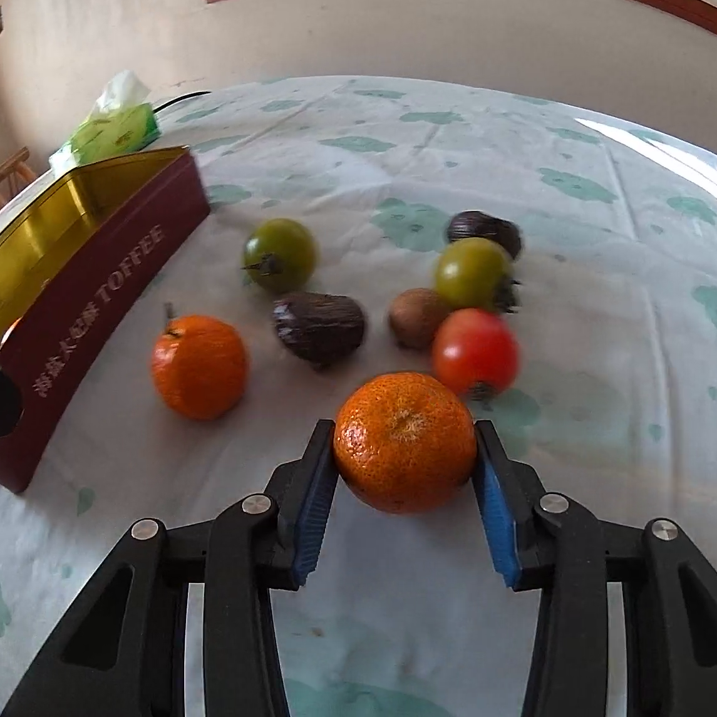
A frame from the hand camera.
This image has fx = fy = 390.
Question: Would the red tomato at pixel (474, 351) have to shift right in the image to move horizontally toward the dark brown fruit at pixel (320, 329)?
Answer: no

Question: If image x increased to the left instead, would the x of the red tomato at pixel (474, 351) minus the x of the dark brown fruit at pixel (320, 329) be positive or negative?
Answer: negative

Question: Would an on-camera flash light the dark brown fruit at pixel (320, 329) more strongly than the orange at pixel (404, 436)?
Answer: no

